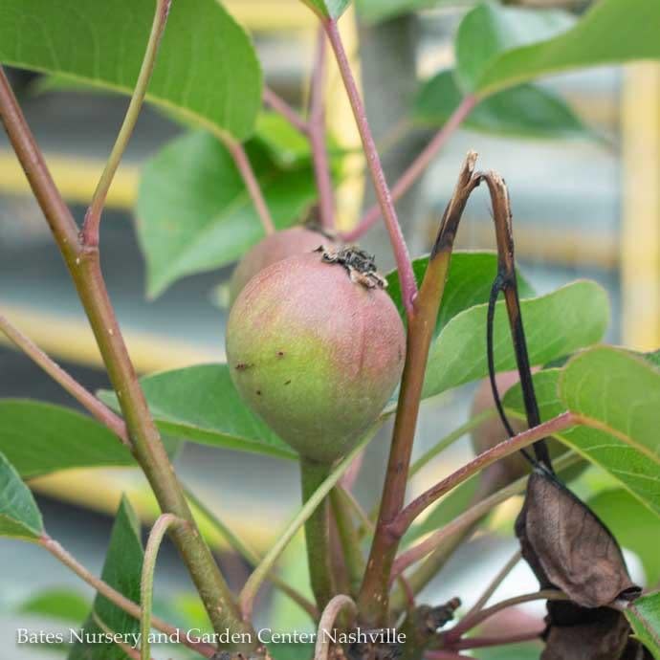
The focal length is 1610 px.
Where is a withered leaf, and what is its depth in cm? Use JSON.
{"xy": [571, 545], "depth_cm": 27.3}
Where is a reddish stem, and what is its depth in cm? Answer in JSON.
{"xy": [375, 168], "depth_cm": 27.2}
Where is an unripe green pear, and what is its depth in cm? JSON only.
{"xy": [317, 350], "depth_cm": 25.6}
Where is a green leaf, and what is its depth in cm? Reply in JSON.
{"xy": [207, 410], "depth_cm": 31.0}
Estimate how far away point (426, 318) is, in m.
0.264
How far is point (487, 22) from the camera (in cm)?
39.6
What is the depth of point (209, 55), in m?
0.343
